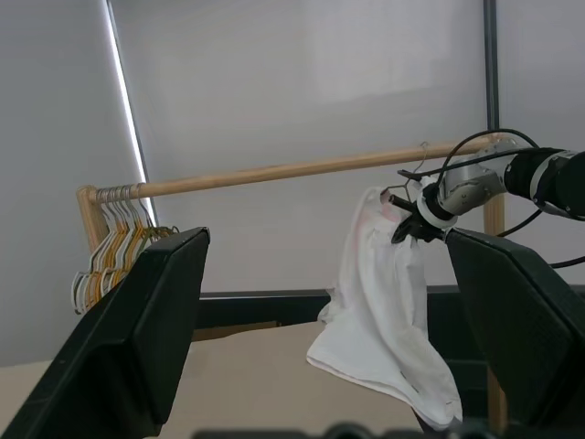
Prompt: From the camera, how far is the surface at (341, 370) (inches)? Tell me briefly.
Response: About 22.1 inches from the camera.

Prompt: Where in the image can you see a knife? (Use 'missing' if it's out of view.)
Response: missing

